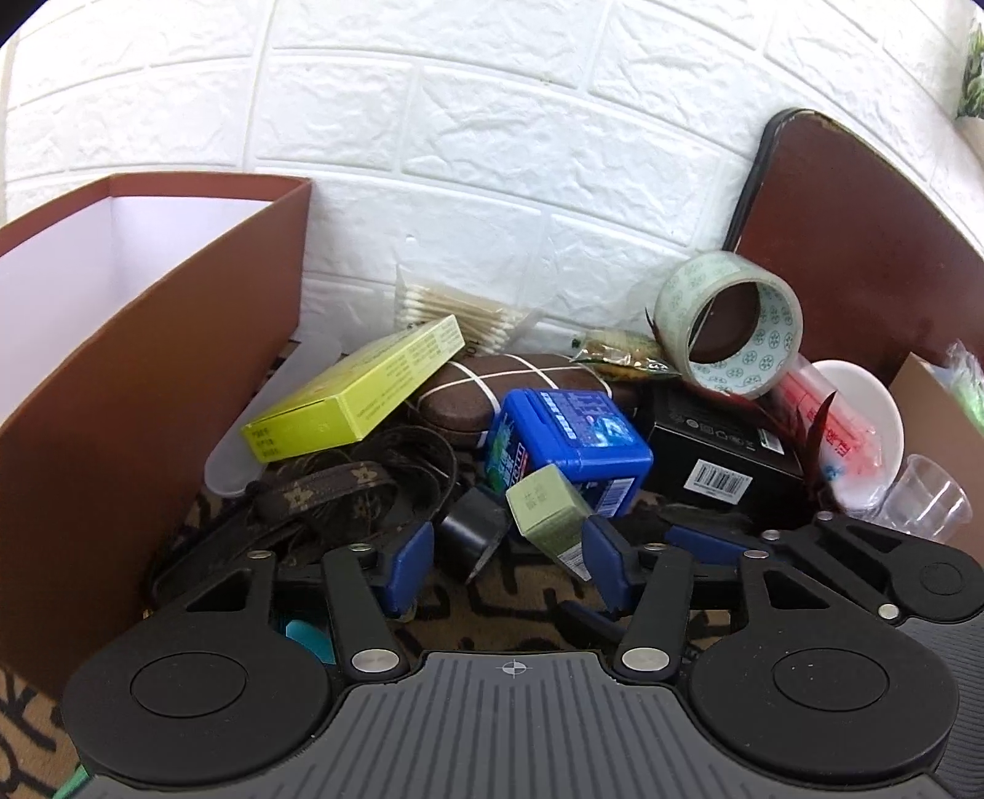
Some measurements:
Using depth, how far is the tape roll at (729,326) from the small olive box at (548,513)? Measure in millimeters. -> roughly 219 millimeters
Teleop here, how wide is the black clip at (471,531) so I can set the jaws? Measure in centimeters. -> That'd be about 2.4 centimeters.
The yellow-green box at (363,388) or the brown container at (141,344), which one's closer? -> Going with the brown container.
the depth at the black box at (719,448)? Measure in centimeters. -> About 23.5 centimeters.
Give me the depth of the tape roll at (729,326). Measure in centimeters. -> The tape roll at (729,326) sits about 29.7 centimeters away.
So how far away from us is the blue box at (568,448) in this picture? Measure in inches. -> 7.4 inches, roughly.
